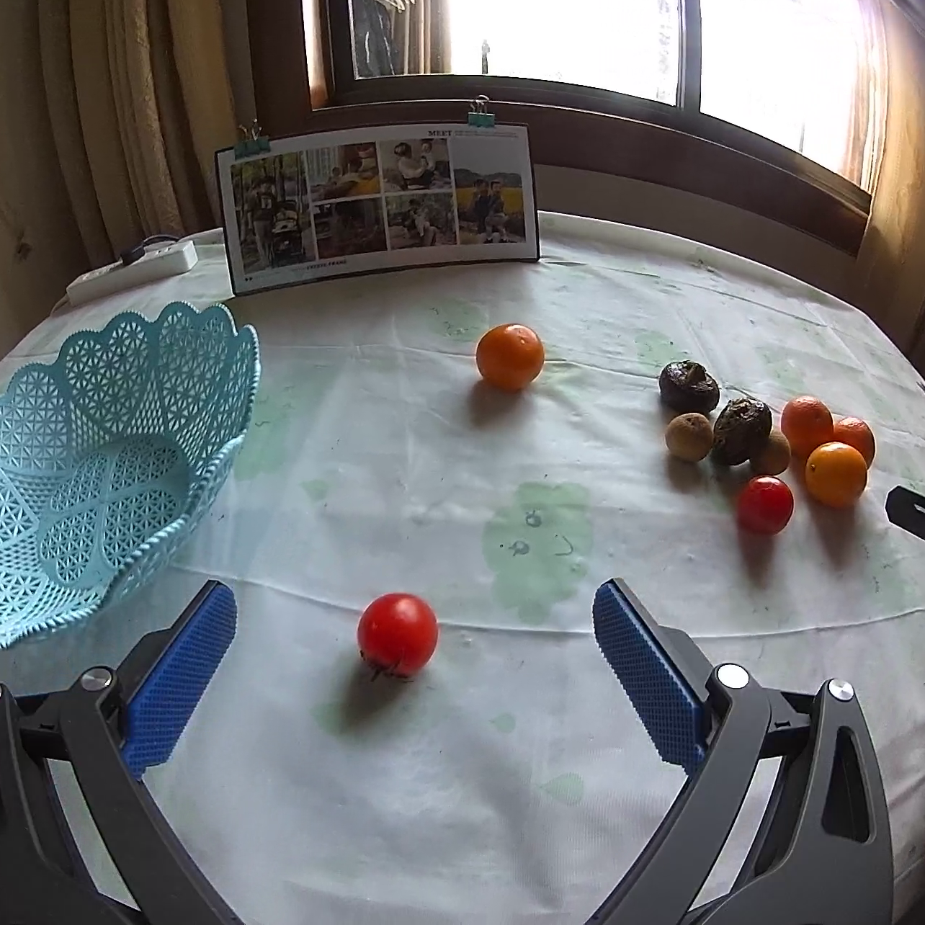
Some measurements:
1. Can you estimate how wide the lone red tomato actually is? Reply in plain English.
Somewhere near 0.026 metres.
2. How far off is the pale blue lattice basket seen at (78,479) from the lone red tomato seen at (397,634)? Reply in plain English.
Close to 0.209 metres.
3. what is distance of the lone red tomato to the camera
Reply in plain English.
Maybe 0.130 metres.
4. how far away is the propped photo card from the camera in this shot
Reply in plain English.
Depth: 0.352 metres.
